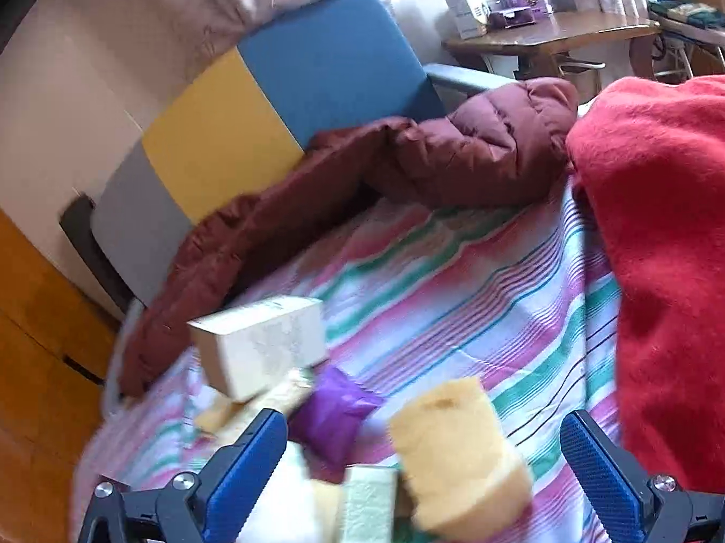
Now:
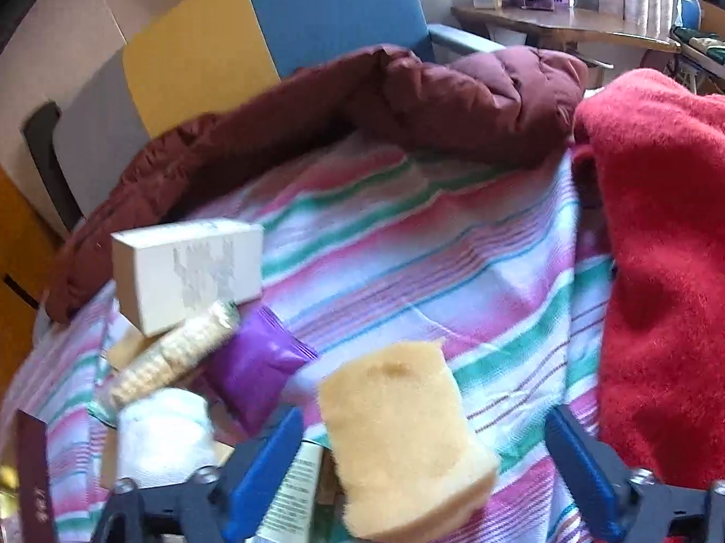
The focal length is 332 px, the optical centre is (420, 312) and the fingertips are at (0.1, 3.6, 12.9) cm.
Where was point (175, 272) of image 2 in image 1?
[255, 349]
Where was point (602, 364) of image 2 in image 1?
[618, 371]
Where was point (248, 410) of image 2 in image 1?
[332, 451]
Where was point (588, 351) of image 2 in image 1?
[606, 362]
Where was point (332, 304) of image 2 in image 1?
[391, 357]
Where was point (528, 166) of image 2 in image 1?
[537, 201]
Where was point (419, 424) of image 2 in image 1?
[465, 442]
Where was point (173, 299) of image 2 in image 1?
[255, 370]
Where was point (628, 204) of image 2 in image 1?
[618, 225]
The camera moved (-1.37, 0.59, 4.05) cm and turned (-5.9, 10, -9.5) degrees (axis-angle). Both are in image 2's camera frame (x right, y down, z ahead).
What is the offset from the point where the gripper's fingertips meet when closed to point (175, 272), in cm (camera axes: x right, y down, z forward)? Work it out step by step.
Same point in image 1: (255, 349)
Lens distortion: too large to triangulate
Depth ≈ 15.6 cm
Right of the camera ≈ -14.5 cm
Down from the camera ≈ -2.3 cm
Offset = (right, down, depth) − fingertips = (-14.5, -2.3, 15.6) − (0.1, 3.6, 12.9) = (-14.6, -5.9, 2.7) cm
Between the fingers? no
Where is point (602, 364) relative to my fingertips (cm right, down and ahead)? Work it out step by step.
Same point in image 1: (618, 371)
Lens distortion: too large to triangulate
Depth ≈ 15.1 cm
Right of the camera ≈ 9.4 cm
Down from the camera ≈ 2.7 cm
Offset = (right, down, depth) − fingertips = (9.4, 2.7, 15.1) − (0.1, 3.6, 12.9) = (9.3, -0.9, 2.2) cm
Between the fingers? no
